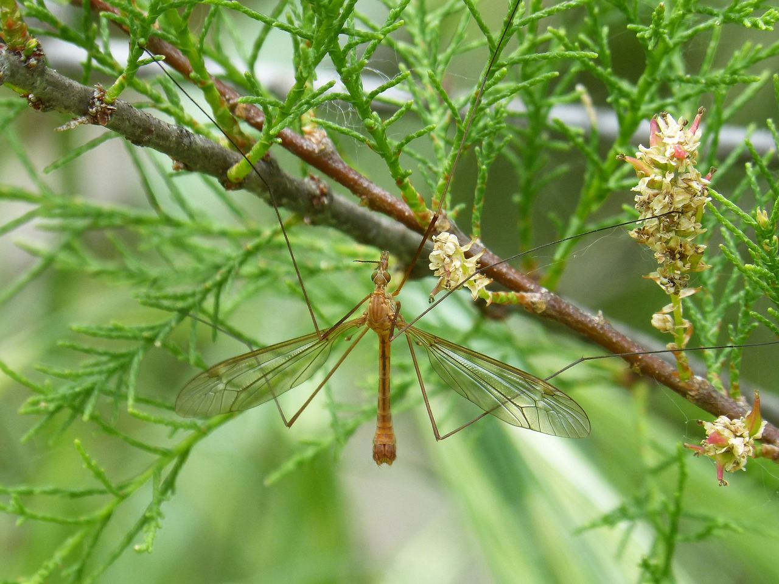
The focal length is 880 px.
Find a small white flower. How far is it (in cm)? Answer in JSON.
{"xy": [456, 266], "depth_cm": 7.6}
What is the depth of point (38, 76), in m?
0.069
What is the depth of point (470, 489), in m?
0.136
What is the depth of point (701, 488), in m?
0.132
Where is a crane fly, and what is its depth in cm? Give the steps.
Position in the image: (384, 320)
Opposite edges: (200, 372), (580, 407)
Size in the image = sqrt((580 - 200)^2 + (407 - 372)^2) = 382 px
Real size: about 4.3 cm
Depth = focal length * real size / size in the image = 880 * 4.3 / 382 = 9.9 cm
